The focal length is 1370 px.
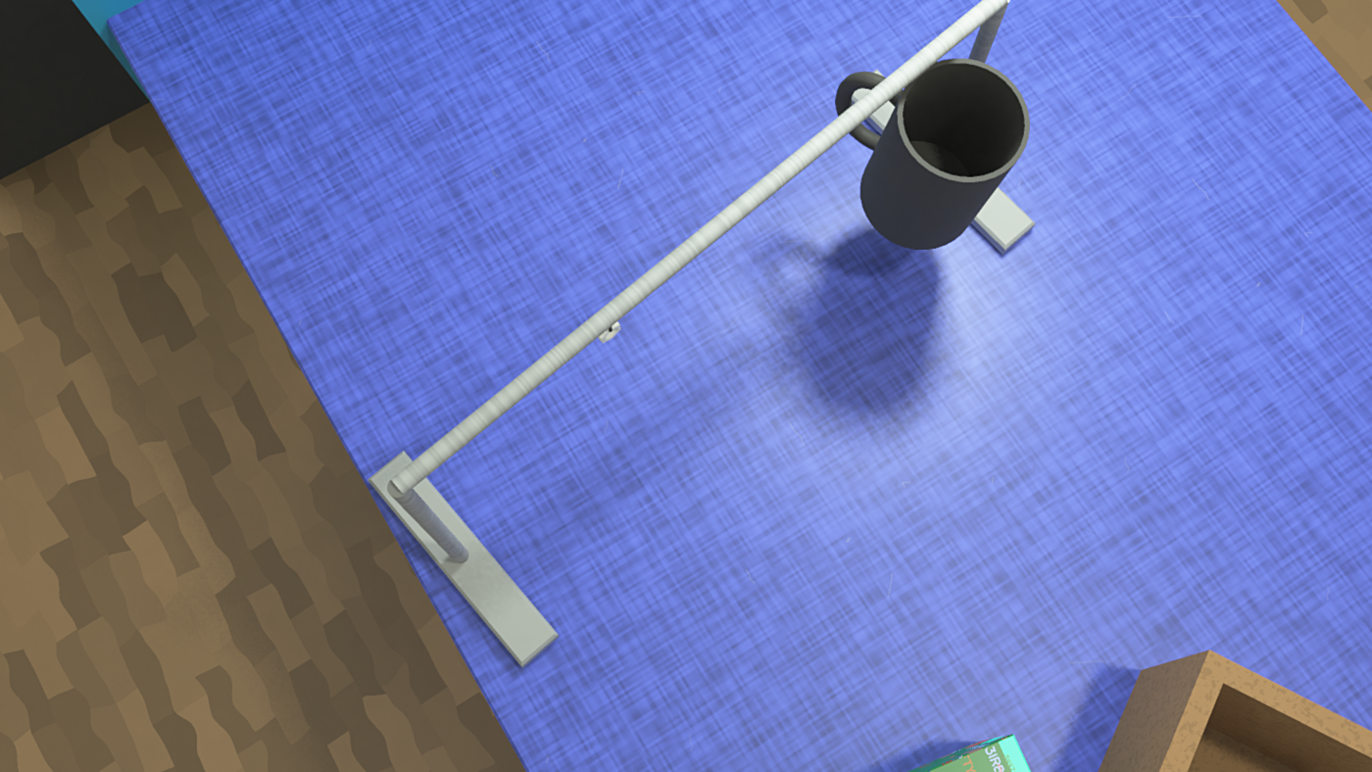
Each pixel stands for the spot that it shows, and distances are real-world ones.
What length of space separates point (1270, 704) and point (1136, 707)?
0.104 meters

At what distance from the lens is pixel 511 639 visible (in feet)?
2.835

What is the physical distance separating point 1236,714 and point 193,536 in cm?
137.1

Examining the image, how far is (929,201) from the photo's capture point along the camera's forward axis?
31.19 inches

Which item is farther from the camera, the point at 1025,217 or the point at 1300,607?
the point at 1025,217

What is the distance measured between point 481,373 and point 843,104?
0.301m

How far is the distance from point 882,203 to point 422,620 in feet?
3.599

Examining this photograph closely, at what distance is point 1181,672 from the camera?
784 millimetres

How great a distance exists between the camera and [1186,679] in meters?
0.768

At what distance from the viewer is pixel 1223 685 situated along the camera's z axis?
2.471 feet

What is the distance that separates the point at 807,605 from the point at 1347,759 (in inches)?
12.65

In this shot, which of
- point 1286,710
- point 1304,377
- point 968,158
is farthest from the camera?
point 1304,377

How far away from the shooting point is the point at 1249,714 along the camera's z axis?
0.782 meters

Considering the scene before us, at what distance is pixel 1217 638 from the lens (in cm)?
87.5

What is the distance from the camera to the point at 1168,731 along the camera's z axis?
0.754 m

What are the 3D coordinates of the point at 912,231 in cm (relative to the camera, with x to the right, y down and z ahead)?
(13.9, -9.5, 83.9)

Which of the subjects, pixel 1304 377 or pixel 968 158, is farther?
pixel 1304 377

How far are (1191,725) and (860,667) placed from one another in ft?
0.679

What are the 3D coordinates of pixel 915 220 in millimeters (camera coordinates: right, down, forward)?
(138, -99, 823)

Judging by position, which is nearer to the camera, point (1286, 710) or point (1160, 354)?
point (1286, 710)

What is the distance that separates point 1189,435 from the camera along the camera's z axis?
35.98 inches

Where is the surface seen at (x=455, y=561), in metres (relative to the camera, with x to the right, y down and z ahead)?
(-0.148, 0.113, 0.879)

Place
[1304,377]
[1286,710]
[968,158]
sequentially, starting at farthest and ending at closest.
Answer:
[1304,377], [968,158], [1286,710]
